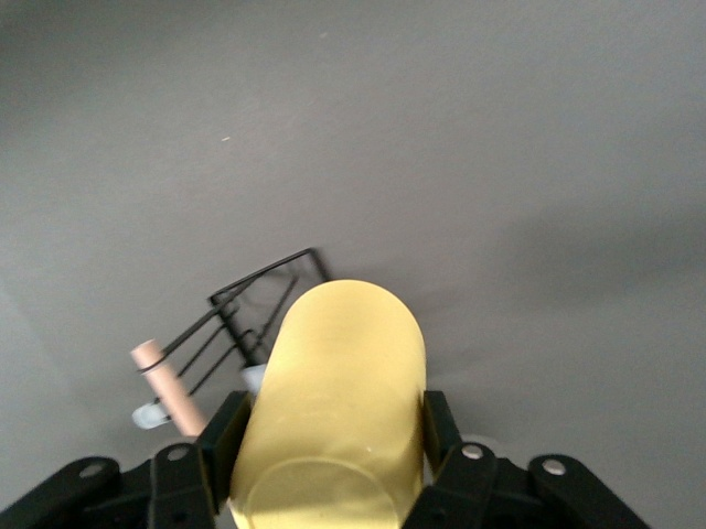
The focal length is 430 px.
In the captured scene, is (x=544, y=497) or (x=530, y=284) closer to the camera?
(x=544, y=497)

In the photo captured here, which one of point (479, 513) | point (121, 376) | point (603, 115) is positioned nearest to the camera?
point (479, 513)

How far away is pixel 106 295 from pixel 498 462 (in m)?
0.49

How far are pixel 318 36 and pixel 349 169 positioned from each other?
0.363ft

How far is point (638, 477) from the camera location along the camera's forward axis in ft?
1.39

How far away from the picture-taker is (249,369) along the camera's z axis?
46.7 cm

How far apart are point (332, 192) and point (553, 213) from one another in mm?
193

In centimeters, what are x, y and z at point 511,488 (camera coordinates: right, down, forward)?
(3.9, 5.5, 10.5)

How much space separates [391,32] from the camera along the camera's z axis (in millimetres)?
340

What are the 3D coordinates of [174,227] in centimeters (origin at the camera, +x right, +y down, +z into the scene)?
(-18.6, -4.0, 43.7)

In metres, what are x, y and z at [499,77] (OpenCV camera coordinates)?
(0.113, -0.149, 0.335)

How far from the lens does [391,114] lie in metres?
0.36

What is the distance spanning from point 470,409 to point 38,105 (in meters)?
0.53

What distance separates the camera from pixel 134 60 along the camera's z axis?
0.39 m

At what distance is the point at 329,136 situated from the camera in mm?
377

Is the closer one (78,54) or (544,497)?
(544,497)

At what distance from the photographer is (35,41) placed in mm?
401

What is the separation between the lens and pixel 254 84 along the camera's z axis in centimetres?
37.5

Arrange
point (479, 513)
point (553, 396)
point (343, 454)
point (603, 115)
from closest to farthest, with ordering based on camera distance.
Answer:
1. point (479, 513)
2. point (343, 454)
3. point (603, 115)
4. point (553, 396)

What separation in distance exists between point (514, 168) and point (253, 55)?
243 millimetres

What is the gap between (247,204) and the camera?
1.356 ft

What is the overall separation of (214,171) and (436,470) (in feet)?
1.18
